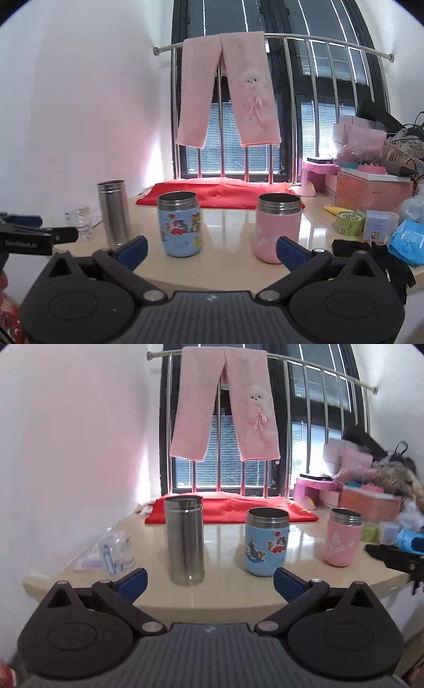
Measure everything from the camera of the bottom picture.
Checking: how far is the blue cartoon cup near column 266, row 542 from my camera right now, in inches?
12.8 inches
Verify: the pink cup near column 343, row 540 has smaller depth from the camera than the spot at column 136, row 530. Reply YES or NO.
YES
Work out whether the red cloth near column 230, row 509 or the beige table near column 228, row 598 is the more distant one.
The red cloth
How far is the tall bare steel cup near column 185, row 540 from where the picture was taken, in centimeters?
31.6 centimeters
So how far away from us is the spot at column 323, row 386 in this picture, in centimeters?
86.6 centimeters
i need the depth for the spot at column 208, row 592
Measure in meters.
0.319 meters
